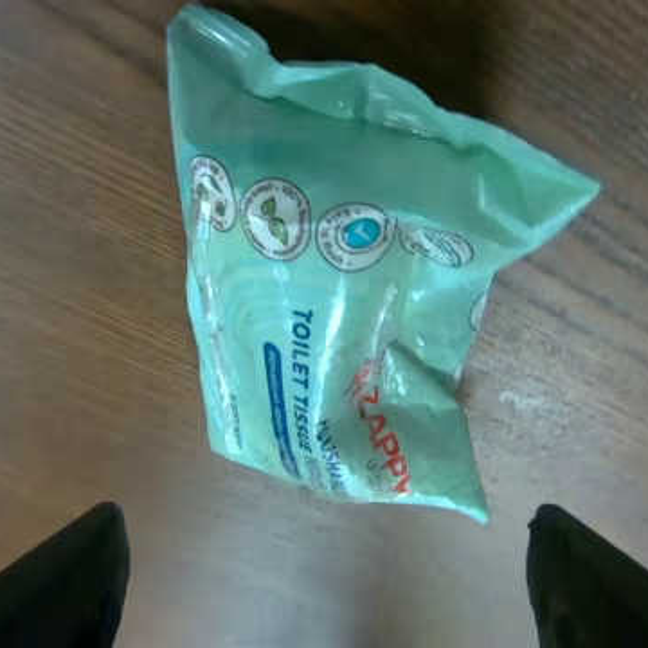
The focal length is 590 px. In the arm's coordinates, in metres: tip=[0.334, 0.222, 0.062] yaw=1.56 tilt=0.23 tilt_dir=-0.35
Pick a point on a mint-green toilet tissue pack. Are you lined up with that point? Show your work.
Mint-green toilet tissue pack: pixel (335, 296)
Spot straight below the gripper: (333, 394)
Gap right in the picture ≈ 0.000 m
Gap up in the picture ≈ 0.024 m
Picture right, in the arm's axes = (cos(yaw), sin(yaw)) = (cos(1.56), sin(1.56)) = (0.011, 1.000)
Picture up, in the arm's axes = (-sin(yaw), cos(yaw)) = (-1.000, 0.011)
Move = gap right · picture right + gap up · picture up = 0.000 · (0.011, 1.000) + 0.024 · (-1.000, 0.011) = (-0.024, 0.000) m
Goal = tip + move = (0.334, 0.222) + (-0.024, 0.000) = (0.310, 0.222) m
Length of the move = √((-0.024)² + 0.000²) = 0.024 m
Lined up (within 0.02 m)? 0.024 ≥ 0.02, so no
